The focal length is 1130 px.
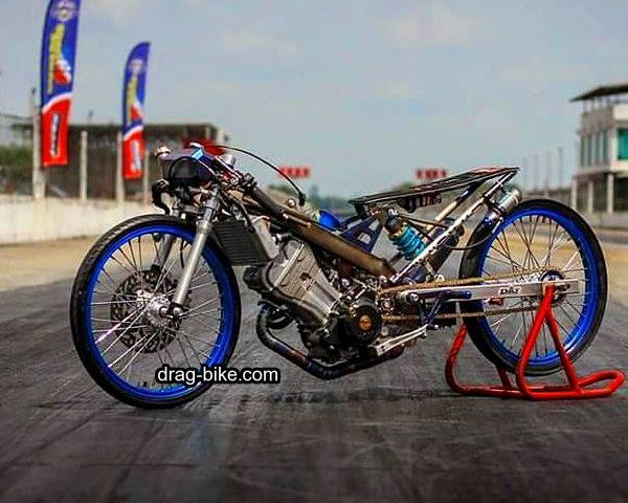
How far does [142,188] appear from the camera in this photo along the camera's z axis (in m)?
44.6

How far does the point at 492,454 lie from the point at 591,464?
43 centimetres

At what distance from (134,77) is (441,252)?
37.3m

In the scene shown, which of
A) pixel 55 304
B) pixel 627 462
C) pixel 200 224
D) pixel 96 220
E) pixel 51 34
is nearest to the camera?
pixel 627 462

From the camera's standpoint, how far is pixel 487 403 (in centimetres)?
617

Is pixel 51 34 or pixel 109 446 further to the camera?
pixel 51 34

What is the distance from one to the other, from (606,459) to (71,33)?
2652 cm

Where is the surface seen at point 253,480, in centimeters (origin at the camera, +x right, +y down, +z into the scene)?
(-24, 90, 446)

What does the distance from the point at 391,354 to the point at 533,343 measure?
35.2 inches

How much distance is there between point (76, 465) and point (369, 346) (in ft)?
6.04

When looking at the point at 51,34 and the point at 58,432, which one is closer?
the point at 58,432

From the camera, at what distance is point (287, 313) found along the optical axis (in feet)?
19.6

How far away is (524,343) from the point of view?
6520 millimetres

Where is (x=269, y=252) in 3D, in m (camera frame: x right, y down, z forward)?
(-0.23, 0.00, 5.84)

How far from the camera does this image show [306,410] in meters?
5.90

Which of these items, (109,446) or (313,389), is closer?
(109,446)

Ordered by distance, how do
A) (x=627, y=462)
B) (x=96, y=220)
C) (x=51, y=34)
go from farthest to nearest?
1. (x=96, y=220)
2. (x=51, y=34)
3. (x=627, y=462)

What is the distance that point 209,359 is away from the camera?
238 inches

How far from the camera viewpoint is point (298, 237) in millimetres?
5965

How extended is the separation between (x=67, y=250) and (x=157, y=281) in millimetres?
20705

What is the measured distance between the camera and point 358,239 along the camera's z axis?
6.14 m

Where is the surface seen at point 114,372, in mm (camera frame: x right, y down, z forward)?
(-1001, 607, 5680)

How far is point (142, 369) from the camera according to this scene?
19.6 ft
